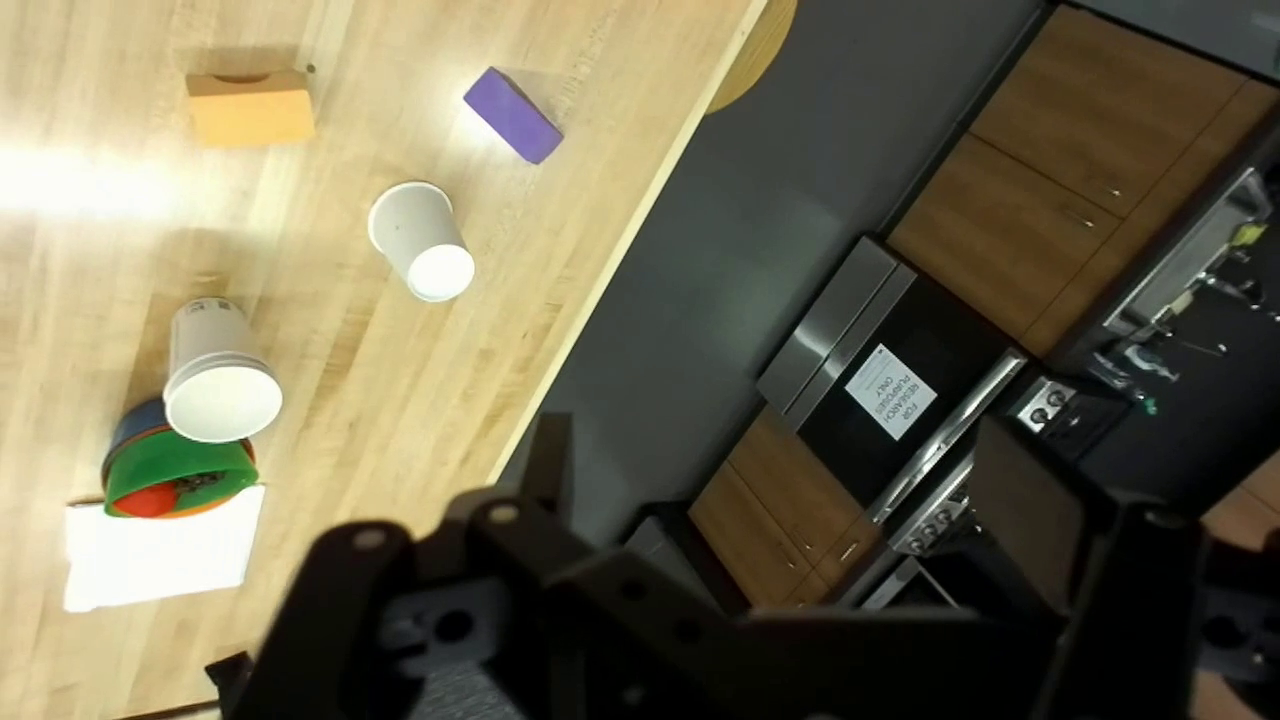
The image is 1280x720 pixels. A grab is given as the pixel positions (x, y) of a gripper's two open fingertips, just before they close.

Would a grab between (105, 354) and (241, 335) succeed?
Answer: No

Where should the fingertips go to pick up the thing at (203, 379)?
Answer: [[156, 396], [280, 370]]

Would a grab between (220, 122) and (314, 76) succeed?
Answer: No

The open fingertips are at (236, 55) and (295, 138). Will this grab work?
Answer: Yes

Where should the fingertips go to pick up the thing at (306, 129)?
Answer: [[181, 122], [314, 115]]

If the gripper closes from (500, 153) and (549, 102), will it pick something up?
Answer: Yes

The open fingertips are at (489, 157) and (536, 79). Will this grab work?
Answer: Yes

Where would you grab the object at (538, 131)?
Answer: [[492, 143], [537, 93]]

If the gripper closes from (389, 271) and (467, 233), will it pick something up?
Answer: Yes

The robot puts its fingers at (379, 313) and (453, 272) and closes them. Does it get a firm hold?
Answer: No

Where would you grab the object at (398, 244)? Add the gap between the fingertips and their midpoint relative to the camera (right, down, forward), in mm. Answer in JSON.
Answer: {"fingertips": [[387, 276], [470, 230]], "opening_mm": 80, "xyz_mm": [-181, -91, 629]}

